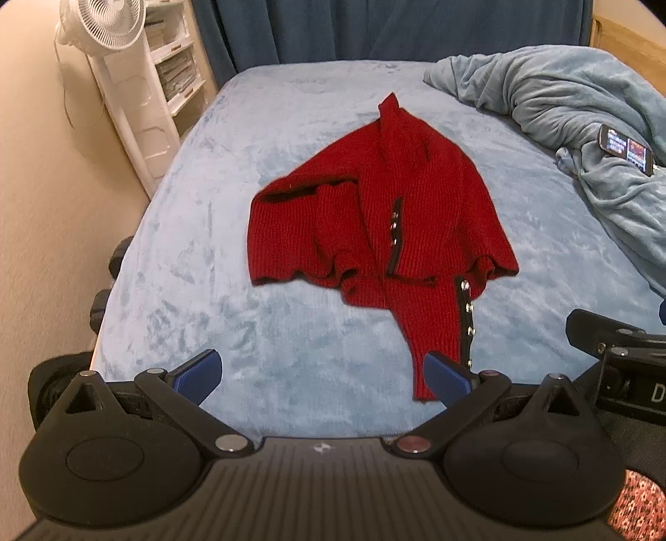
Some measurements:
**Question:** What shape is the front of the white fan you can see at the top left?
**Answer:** The front of the fan is round.

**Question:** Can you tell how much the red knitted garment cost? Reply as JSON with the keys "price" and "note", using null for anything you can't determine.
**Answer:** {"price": null, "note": "The photo doesn't show what the garment cost."}

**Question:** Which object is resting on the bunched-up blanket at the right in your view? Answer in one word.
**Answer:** Phone

**Question:** What's the as-the-crow-flies distance from the point at (382, 280) to the light blue bed seen at (258, 125) in mm?
**Answer:** around 465 mm

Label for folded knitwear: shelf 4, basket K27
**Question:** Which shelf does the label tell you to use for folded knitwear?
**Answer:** The label says to use shelf 4.

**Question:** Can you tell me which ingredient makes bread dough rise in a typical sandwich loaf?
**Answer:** Yeast

